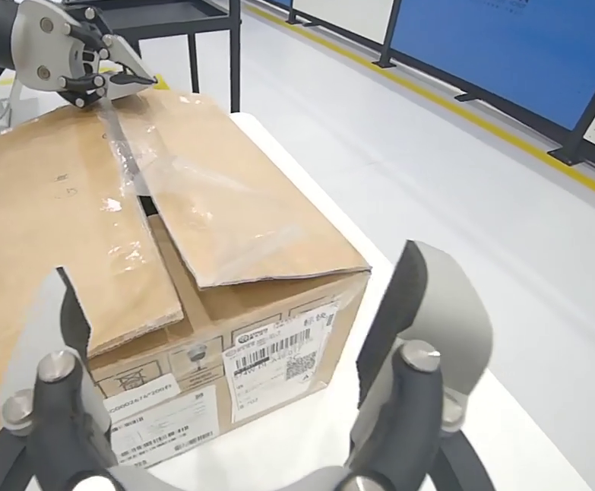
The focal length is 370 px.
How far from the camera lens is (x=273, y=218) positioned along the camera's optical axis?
0.858 ft

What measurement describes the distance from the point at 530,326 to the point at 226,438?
1.208m

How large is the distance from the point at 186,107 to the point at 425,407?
0.379 m

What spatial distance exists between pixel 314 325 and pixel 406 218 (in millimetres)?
1350

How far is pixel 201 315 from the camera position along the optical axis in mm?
207

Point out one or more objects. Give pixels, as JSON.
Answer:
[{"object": "clear tape", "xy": [128, 156]}]

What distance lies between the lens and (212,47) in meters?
2.772

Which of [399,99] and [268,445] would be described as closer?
[268,445]

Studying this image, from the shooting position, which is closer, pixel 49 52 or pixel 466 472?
pixel 466 472

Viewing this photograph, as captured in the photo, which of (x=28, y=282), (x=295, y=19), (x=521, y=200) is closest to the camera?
(x=28, y=282)

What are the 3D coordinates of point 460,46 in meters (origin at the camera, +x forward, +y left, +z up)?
(2.347, -0.987, 1.187)

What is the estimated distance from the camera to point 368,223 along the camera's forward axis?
1.481m

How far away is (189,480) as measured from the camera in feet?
0.956

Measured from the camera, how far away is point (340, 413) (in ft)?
1.141

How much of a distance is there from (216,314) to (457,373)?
0.490 feet

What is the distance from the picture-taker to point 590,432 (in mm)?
1020

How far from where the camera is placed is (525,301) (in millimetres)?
1310

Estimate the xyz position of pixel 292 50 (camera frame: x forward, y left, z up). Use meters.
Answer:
(2.886, 0.048, 1.489)
